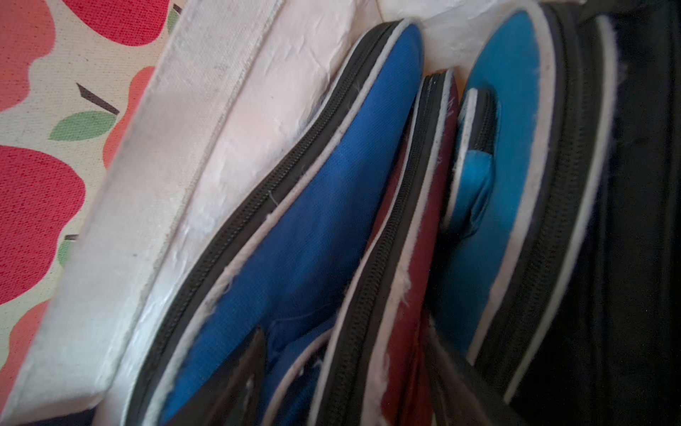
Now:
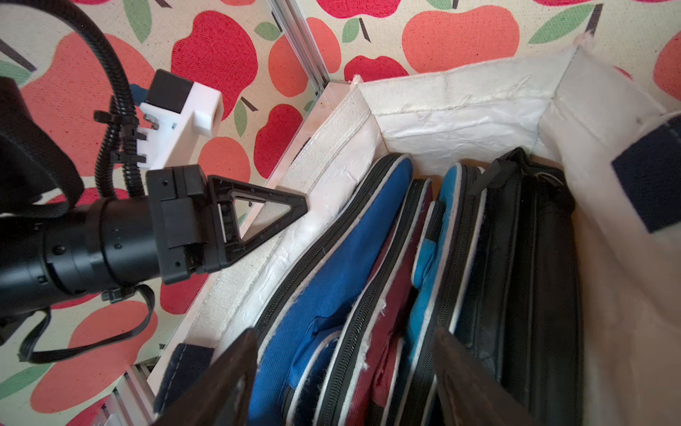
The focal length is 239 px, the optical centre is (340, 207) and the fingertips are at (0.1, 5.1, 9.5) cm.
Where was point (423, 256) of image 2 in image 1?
[469, 182]
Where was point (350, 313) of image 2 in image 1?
[345, 302]
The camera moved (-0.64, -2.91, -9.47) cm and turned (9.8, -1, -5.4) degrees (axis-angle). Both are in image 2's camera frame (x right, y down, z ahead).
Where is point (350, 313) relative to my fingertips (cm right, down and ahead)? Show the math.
Match in image 1: (345, 302)
Lens distortion: small, but non-square pixels can throw off triangulation
Depth by eye ≈ 18.5 cm
Right of the camera ≈ 0.8 cm
Down from the camera ≈ 7.7 cm
Offset = (right, down, depth) − fingertips = (0.8, 7.7, 18.5) − (0.1, 5.1, 9.5) = (0.7, 2.6, 9.0) cm
Between the fingers? no
